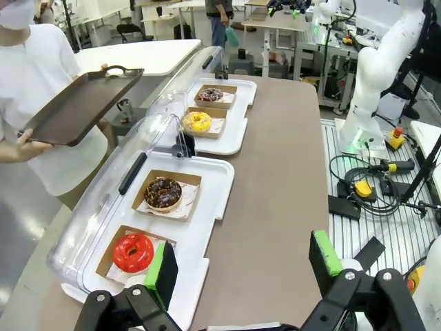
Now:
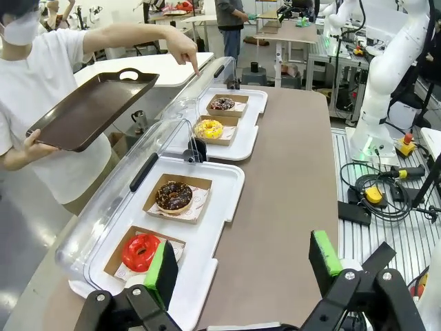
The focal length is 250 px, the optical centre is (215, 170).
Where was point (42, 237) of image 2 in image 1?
[30, 230]
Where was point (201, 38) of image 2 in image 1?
[187, 24]
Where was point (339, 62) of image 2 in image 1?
[328, 51]
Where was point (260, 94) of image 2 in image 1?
[248, 84]
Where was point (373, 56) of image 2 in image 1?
[362, 45]
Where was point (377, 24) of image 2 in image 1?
[368, 14]
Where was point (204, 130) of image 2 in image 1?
[193, 123]
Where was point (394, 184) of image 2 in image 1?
[383, 178]
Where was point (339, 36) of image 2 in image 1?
[328, 24]
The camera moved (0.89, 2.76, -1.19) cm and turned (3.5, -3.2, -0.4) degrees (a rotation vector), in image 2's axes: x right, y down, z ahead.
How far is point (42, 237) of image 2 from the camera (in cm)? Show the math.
In image 1: (30, 230)
Lens distortion: too large to triangulate
Depth by eye ≈ 149.3 cm
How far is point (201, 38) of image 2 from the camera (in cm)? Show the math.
In image 1: (187, 24)
Lens distortion: too large to triangulate
Depth by eye ≈ 373.7 cm
